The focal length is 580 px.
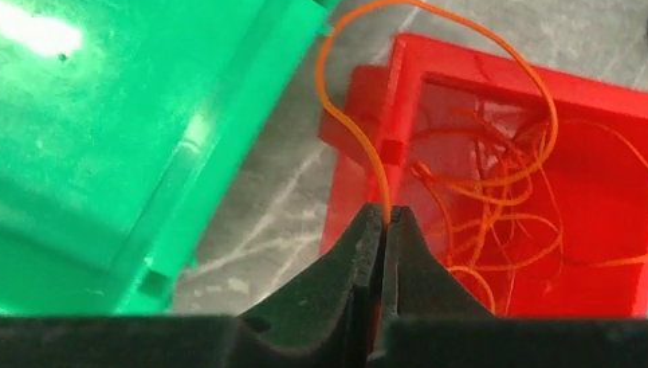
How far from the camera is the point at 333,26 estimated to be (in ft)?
0.77

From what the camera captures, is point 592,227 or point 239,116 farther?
point 592,227

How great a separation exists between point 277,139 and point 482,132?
0.09 metres

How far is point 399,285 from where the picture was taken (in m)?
0.09

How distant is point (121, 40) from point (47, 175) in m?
0.05

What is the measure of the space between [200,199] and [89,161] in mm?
84

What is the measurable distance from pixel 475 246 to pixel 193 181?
0.14 m

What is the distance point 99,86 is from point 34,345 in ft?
0.65

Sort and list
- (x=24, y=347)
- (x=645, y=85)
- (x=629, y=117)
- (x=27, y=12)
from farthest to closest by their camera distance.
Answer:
(x=645, y=85)
(x=27, y=12)
(x=629, y=117)
(x=24, y=347)

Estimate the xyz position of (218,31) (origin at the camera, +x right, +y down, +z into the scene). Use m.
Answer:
(-0.039, -0.057, 0.223)

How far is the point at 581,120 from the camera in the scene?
200 mm

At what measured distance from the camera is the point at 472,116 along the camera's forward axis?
25.0 centimetres

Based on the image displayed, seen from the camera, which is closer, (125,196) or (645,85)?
(125,196)

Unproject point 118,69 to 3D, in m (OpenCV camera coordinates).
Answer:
(-0.073, -0.042, 0.219)

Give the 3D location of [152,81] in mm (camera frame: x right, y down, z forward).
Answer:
(-62, -38, 222)

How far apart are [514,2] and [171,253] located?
18.4 centimetres

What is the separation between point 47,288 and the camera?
20.5 cm

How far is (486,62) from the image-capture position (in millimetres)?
170

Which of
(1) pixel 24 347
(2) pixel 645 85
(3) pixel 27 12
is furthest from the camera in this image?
(2) pixel 645 85

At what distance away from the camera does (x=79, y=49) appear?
21.6 centimetres

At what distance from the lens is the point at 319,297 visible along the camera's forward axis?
88mm

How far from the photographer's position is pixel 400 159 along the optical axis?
16.6cm
